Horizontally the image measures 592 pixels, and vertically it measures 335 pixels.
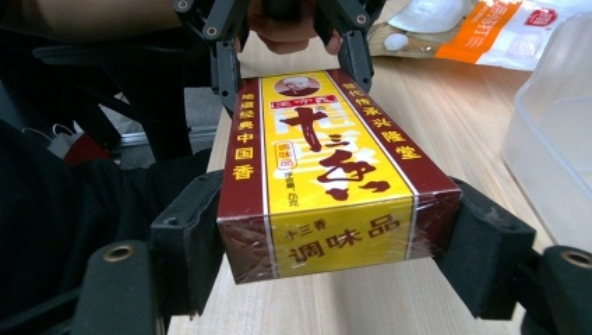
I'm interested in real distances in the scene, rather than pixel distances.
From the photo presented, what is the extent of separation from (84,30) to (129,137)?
1.21 metres

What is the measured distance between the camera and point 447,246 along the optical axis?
0.08 m

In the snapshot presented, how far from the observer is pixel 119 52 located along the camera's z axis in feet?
1.15

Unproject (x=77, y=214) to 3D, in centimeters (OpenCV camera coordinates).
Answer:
(-18.6, 4.0, 25.7)

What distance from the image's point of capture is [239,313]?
0.575 ft

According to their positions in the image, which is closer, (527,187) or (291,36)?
(527,187)

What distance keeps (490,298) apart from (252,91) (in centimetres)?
11.7

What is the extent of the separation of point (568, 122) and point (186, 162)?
0.35m

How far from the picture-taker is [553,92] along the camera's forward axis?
0.644ft

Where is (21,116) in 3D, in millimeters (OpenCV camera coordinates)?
(-821, -153, 903)

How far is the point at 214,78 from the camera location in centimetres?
15.2

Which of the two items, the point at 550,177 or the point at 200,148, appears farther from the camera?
the point at 200,148

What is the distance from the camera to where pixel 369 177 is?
2.94 inches

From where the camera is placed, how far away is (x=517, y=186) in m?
0.21

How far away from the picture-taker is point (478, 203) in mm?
72

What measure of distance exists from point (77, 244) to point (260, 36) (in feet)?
0.72

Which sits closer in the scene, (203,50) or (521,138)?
(521,138)

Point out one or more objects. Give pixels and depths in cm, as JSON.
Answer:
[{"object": "box", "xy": [328, 179], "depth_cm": 7.5}]
